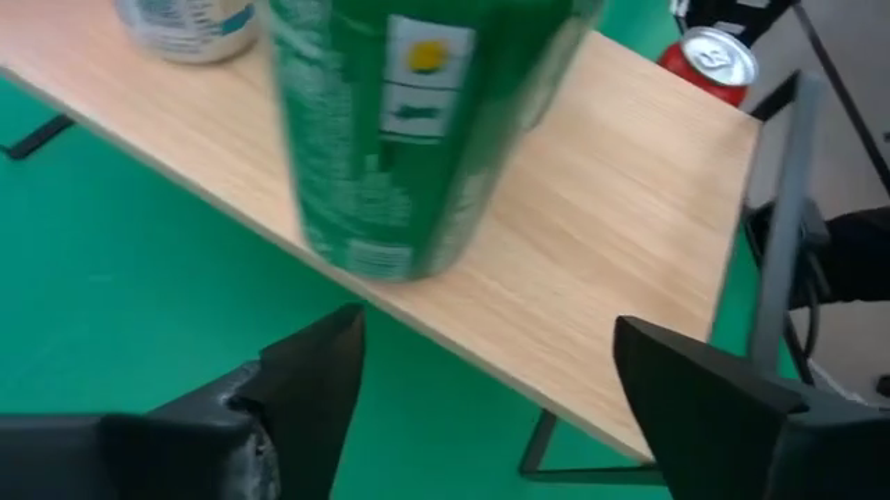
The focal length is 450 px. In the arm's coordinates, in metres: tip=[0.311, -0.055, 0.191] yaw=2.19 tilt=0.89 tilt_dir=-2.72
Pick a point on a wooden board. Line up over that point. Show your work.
Wooden board: pixel (604, 240)
Going straight down, the gripper lands at: (396, 437)
Error right in the image ≈ 0.064 m
Error up in the image ≈ 0.057 m
Image right, in the arm's axes = (cos(yaw), sin(yaw)) = (cos(2.19), sin(2.19)) = (-0.580, 0.814)
Image up, in the arm's axes = (-sin(yaw), cos(yaw)) = (-0.814, -0.580)
Move = error right × image right + error up × image up = 0.064 × (-0.580, 0.814) + 0.057 × (-0.814, -0.580) = (-0.084, 0.019) m
New position = tip + move = (0.311, -0.055) + (-0.084, 0.019) = (0.227, -0.036) m
Distance to move = √((-0.084)² + 0.019²) = 0.086 m
Already lined up (within 0.02 m)? 0.086 ≥ 0.02, so no
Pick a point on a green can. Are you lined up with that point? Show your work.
Green can: pixel (412, 77)
Going straight down, the gripper lands at: (396, 437)
Error right in the image ≈ -0.027 m, after correcting for the viewing angle (in raw pixels, the point is right of the landing spot)
Error up in the image ≈ 0.026 m
Image right, in the arm's axes = (cos(yaw), sin(yaw)) = (cos(2.19), sin(2.19)) = (-0.580, 0.814)
Image up, in the arm's axes = (-sin(yaw), cos(yaw)) = (-0.814, -0.580)
Move = error right × image right + error up × image up = -0.027 × (-0.580, 0.814) + 0.026 × (-0.814, -0.580) = (-0.006, -0.037) m
New position = tip + move = (0.311, -0.055) + (-0.006, -0.037) = (0.305, -0.092) m
Distance to move = √((-0.006)² + (-0.037)²) = 0.037 m
Lined up (within 0.02 m)? 0.037 ≥ 0.02, so no
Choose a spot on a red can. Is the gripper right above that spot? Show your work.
Red can: pixel (709, 57)
Going straight down, the gripper lands at: (396, 437)
Error right in the image ≈ 0.183 m
Error up in the image ≈ 0.226 m
Image right, in the arm's axes = (cos(yaw), sin(yaw)) = (cos(2.19), sin(2.19)) = (-0.580, 0.814)
Image up, in the arm's axes = (-sin(yaw), cos(yaw)) = (-0.814, -0.580)
Move = error right × image right + error up × image up = 0.183 × (-0.580, 0.814) + 0.226 × (-0.814, -0.580) = (-0.290, 0.018) m
New position = tip + move = (0.311, -0.055) + (-0.290, 0.018) = (0.021, -0.037) m
Distance to move = √((-0.290)² + 0.018²) = 0.291 m
Lined up (within 0.02 m)? 0.291 ≥ 0.02, so no
